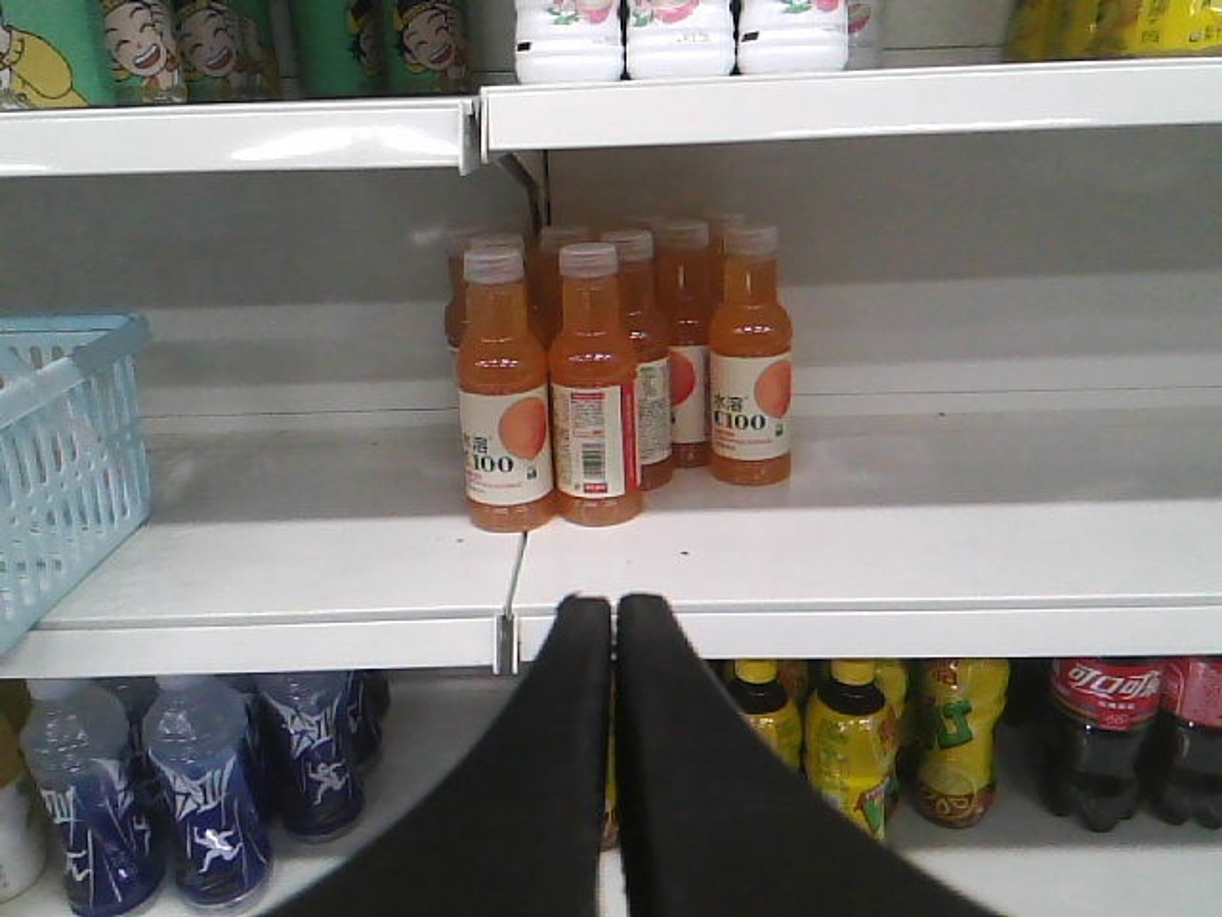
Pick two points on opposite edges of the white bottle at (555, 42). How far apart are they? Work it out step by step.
Actual size ≈ 6.0 cm
Edges: (516, 42), (621, 42)
Size in pixels = 621 - 516 = 105 px
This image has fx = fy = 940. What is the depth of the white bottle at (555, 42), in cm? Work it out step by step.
Distance from the camera = focal length * actual size / size in pixels = 940 * 6.0 / 105 = 53.7 cm
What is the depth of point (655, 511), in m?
0.699
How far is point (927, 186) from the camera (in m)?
0.816
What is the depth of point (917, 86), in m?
0.455
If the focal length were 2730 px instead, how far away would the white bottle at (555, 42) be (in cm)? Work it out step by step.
Distance from the camera = focal length * actual size / size in pixels = 2730 * 6.0 / 105 = 156.0 cm
